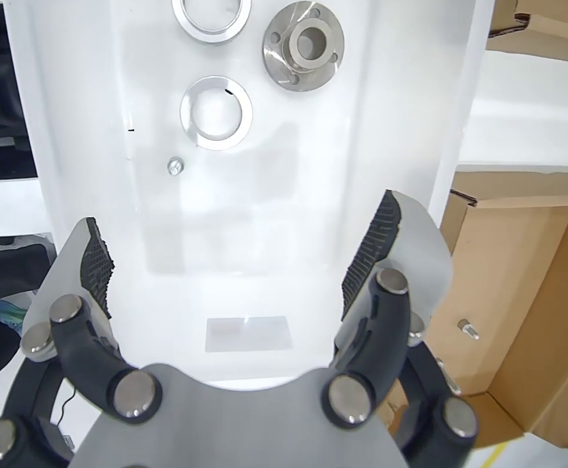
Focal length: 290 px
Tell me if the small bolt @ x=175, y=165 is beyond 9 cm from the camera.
yes

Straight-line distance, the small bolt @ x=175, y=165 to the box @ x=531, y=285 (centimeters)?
41.0 cm

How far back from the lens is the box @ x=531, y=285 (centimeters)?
35.1 cm

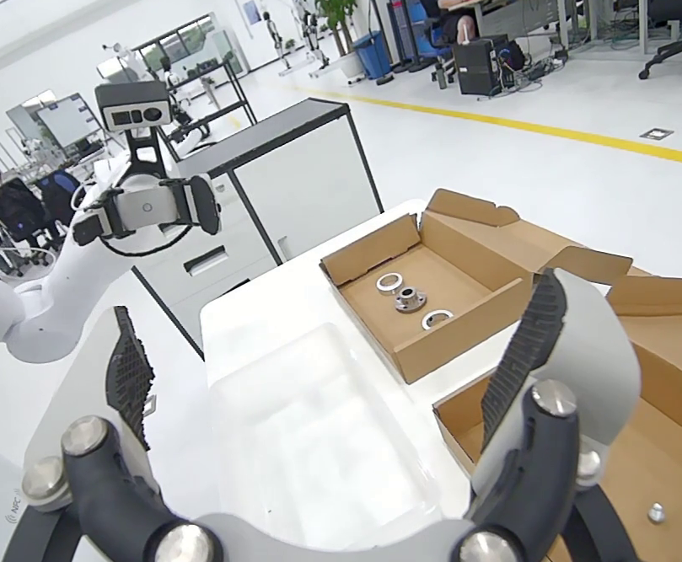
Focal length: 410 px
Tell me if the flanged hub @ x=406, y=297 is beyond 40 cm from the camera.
yes

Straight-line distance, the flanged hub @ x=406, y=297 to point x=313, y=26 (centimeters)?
593.8 cm

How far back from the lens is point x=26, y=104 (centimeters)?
549.7 cm

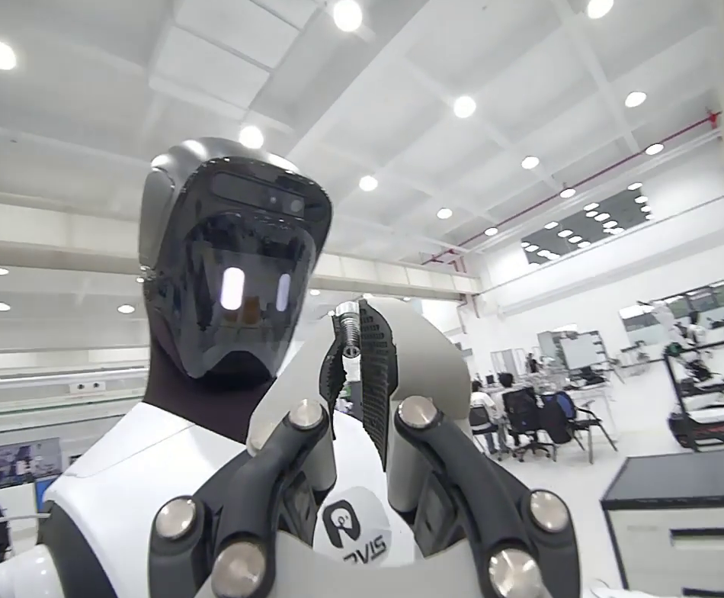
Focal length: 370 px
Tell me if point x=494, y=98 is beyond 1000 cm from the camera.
no

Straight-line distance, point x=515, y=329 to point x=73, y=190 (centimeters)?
726.8 cm

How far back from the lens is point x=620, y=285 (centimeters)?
605.3 cm

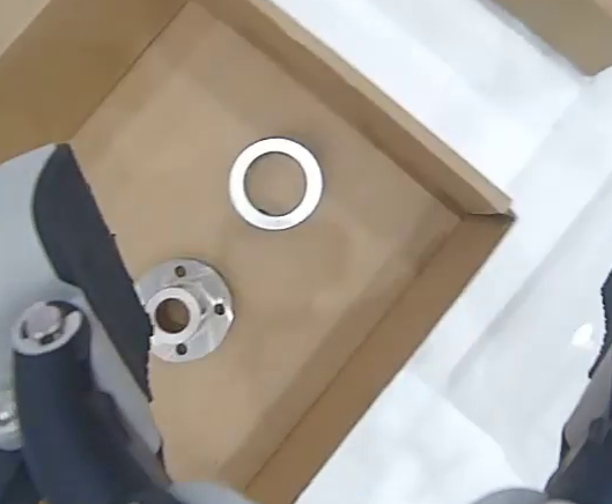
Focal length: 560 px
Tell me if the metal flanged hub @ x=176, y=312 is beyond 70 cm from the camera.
no

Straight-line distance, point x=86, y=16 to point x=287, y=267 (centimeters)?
16.7 cm

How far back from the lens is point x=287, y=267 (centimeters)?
31.8 cm

